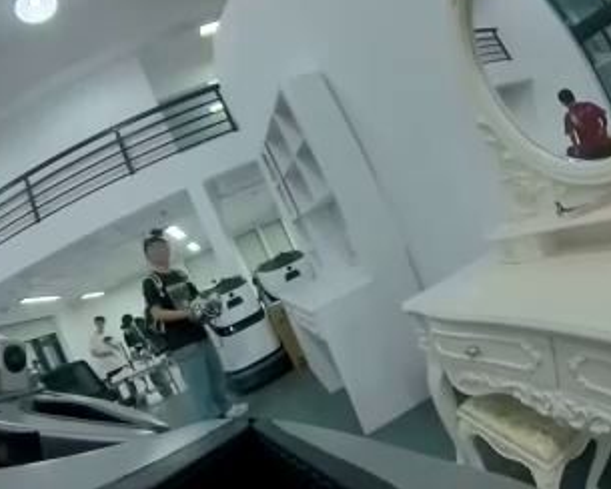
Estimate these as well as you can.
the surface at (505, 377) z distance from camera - 2 ft
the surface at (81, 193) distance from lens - 11 ft
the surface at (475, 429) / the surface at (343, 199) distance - 4 ft
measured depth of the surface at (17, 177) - 9 ft
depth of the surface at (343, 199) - 5 ft
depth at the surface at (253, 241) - 13 ft
